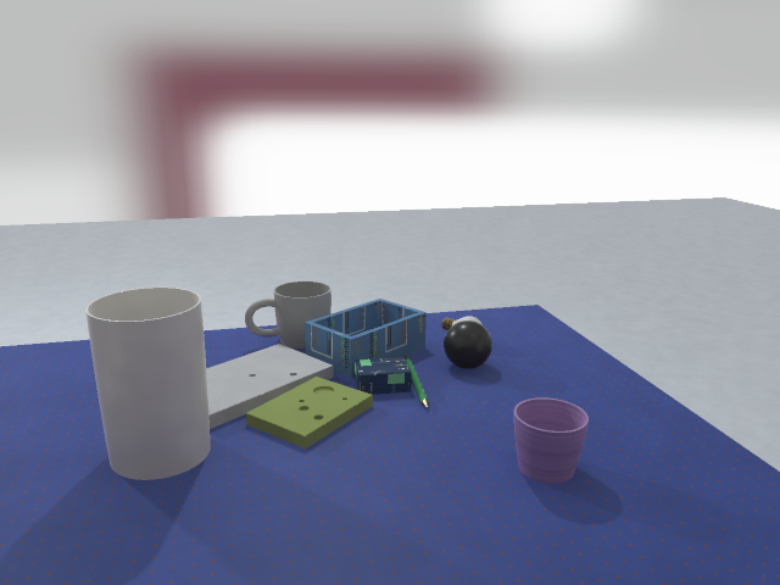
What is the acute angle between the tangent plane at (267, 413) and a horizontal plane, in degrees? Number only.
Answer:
1
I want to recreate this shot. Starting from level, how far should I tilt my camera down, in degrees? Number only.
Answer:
18
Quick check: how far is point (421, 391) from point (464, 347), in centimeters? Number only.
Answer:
8.2
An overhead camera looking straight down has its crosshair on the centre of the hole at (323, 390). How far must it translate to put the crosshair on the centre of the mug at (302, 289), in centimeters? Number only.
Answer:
18.1
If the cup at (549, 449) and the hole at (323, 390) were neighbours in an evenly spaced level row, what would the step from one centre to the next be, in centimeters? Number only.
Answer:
24.1
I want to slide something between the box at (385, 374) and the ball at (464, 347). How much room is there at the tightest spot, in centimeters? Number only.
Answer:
5.3
